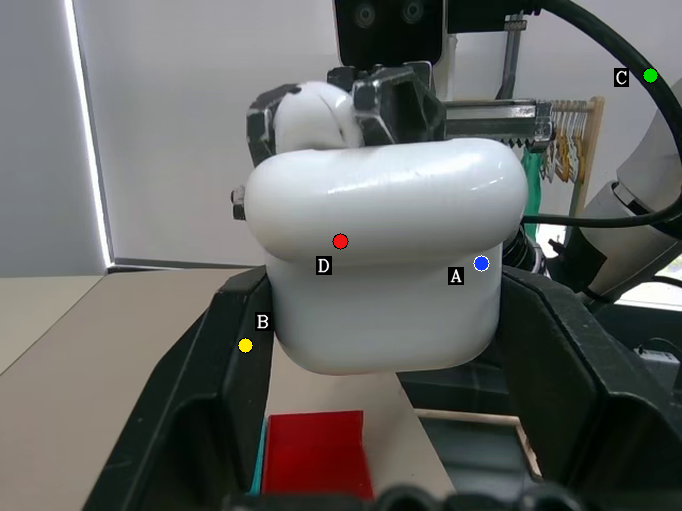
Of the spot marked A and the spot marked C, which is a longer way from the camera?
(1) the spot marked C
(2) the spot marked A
1
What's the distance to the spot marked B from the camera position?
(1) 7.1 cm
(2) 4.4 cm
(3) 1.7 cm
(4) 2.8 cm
1
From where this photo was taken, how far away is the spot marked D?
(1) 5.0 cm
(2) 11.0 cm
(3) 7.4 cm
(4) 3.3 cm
3
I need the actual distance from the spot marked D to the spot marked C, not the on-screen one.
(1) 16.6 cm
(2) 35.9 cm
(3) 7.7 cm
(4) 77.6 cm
1
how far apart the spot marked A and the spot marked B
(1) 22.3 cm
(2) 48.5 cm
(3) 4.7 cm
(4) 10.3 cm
3
